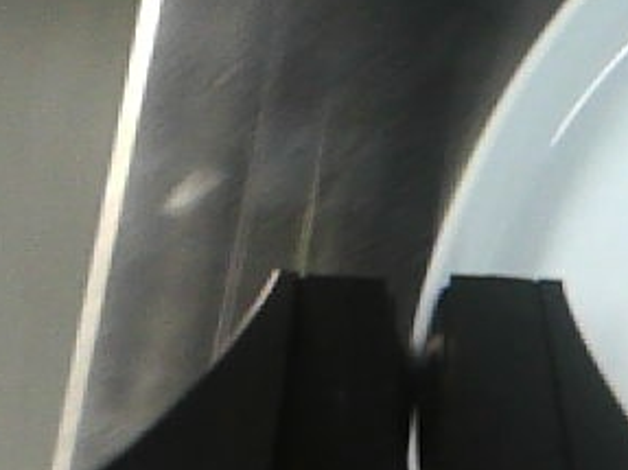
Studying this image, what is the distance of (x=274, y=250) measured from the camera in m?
0.195

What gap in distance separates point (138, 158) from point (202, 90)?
0.055 feet

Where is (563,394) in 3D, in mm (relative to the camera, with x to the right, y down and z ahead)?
(22, 14, 97)

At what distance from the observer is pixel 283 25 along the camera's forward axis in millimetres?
195

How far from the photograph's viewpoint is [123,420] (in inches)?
7.83

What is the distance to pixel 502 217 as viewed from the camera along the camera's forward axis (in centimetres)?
15.6

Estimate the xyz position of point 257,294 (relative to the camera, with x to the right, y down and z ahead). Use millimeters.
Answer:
(-10, 10, 196)

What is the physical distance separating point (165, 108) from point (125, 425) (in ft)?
0.186

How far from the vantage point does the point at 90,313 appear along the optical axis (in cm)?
20.0

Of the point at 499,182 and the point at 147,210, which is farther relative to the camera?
the point at 147,210

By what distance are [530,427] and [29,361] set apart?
3.178 ft

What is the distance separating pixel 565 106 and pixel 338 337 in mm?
67

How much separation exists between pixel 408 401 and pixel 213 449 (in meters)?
0.022

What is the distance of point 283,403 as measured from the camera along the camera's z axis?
0.317ft

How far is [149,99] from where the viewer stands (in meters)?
0.197

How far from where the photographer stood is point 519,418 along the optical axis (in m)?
0.094

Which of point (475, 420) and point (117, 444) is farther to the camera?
point (117, 444)

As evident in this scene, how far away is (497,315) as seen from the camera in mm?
109

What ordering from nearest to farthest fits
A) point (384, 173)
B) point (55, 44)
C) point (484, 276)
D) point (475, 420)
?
1. point (475, 420)
2. point (484, 276)
3. point (384, 173)
4. point (55, 44)

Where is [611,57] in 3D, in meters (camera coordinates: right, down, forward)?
(0.044, -0.026, 0.157)

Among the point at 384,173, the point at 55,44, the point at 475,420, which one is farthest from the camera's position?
the point at 55,44

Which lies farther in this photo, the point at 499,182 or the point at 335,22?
the point at 335,22
